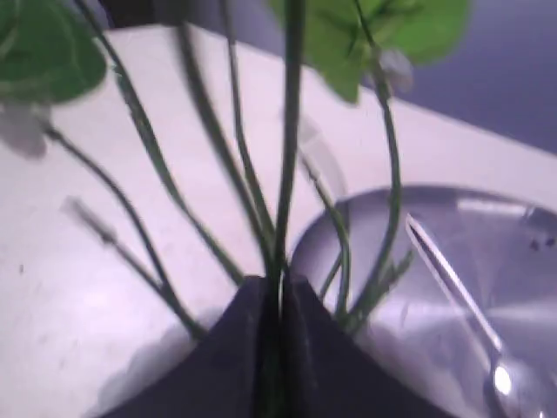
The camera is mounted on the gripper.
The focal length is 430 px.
Query: how much to move the arm left or right and up or down so it lines up with the slim silver metal spoon located at (477, 313)
[cm] Number only. Use signs: + is right and up.
Result: 12.9, -9.7
Query: How far is the slim silver metal spoon located at (477, 313) in front of your fingers, counting only the gripper's forward direction (cm)? Number only.
Result: 12.8
